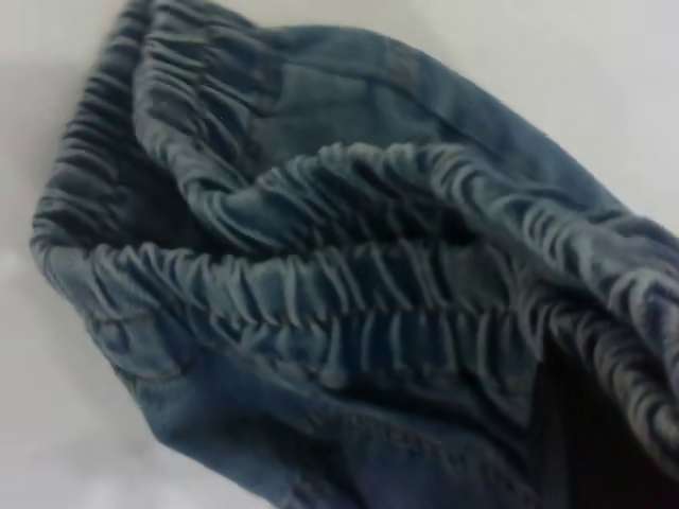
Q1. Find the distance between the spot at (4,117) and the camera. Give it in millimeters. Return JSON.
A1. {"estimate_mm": 181}

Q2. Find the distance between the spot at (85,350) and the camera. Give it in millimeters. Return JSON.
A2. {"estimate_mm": 189}

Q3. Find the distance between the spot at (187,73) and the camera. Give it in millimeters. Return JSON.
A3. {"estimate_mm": 195}

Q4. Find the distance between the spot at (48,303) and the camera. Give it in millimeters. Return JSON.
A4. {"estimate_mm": 184}

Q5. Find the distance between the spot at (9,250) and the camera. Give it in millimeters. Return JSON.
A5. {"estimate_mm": 180}

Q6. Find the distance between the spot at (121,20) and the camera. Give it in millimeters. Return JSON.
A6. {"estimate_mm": 196}

